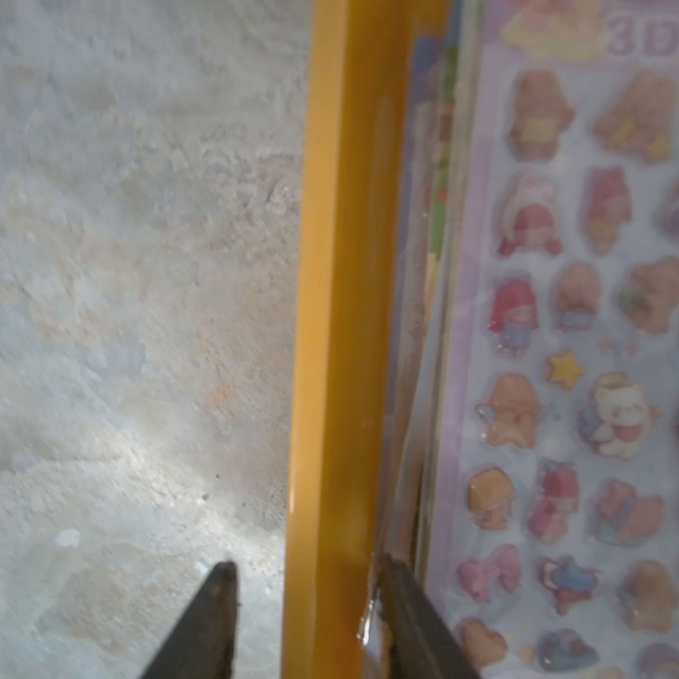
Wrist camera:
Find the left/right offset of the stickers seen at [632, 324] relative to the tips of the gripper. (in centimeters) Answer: For the stickers seen at [632, 324]: 8.5 centimeters right.
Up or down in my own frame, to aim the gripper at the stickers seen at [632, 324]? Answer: It's up in the gripper's frame.
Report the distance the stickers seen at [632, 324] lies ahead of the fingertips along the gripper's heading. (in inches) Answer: Around 1.2 inches forward.
